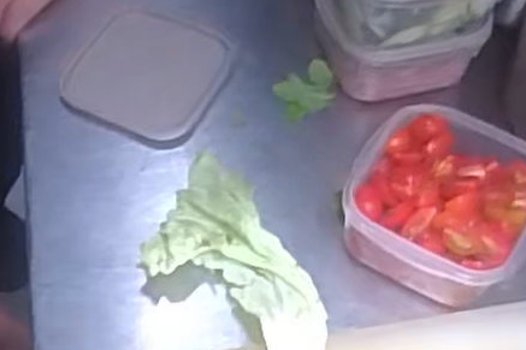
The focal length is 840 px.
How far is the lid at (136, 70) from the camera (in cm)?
65.0
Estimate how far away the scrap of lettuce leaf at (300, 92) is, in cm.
63.3
